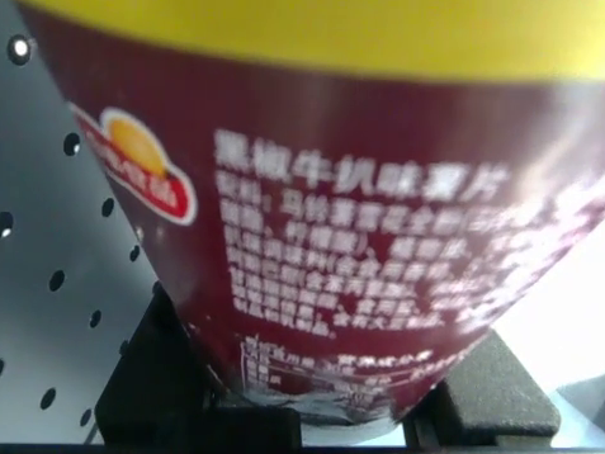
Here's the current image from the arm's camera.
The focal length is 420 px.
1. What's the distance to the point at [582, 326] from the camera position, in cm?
approximately 22.6 cm
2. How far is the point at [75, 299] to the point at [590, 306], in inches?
approximately 9.8 in
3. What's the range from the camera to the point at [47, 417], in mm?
approximately 100 mm
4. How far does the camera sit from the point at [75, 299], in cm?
approximately 9.9 cm
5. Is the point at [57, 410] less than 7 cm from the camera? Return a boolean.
false
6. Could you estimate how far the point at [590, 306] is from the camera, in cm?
approximately 23.3 cm
